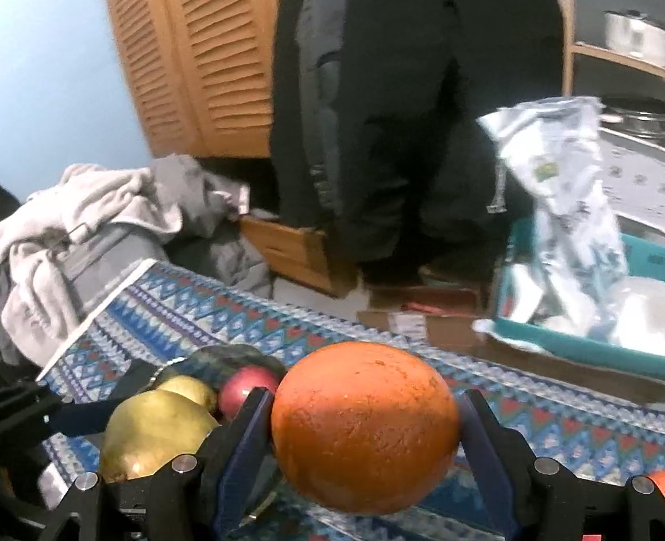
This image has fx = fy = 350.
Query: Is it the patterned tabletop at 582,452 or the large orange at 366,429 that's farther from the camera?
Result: That would be the patterned tabletop.
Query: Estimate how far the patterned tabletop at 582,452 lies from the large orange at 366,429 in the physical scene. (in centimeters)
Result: I get 31.9 cm.
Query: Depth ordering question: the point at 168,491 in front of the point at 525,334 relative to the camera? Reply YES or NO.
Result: YES
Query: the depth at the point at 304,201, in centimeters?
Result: Approximately 69.5 cm.
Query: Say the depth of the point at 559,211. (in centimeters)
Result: Approximately 40.1 cm.
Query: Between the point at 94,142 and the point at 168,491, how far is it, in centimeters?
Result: I'd say 131.2 cm.
